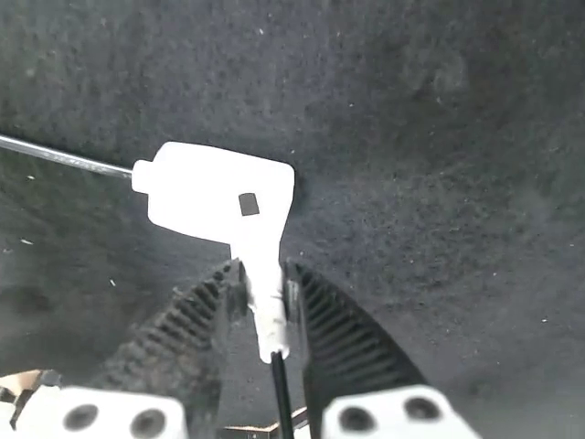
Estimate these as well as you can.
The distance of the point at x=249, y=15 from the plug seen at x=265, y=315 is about 9 cm.
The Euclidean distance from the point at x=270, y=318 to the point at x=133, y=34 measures 9 cm.
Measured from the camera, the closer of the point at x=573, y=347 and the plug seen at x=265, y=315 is the plug seen at x=265, y=315.
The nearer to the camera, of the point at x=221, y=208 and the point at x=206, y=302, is the point at x=206, y=302.
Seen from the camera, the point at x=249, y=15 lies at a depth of 12 cm.
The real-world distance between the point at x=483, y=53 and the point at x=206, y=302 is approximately 11 cm.
